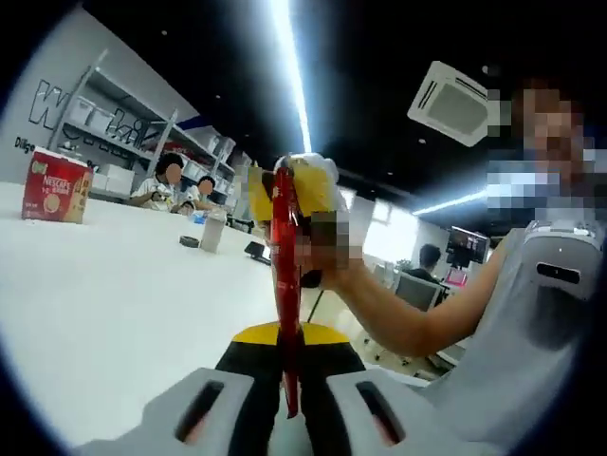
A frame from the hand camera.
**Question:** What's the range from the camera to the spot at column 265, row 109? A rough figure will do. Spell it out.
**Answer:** nine feet

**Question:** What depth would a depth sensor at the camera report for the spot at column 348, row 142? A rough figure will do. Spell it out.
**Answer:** ten feet

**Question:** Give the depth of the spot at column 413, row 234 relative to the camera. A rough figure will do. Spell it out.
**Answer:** fifteen feet

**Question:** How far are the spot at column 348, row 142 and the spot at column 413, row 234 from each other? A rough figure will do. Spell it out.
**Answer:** ten feet

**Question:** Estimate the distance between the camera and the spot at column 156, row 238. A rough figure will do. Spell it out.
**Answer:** two feet

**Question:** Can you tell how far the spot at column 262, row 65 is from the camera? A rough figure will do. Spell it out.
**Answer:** six feet

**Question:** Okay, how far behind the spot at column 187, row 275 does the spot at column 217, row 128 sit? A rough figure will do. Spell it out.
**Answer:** eleven feet

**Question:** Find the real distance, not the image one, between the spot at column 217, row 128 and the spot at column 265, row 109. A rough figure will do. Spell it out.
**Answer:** five feet

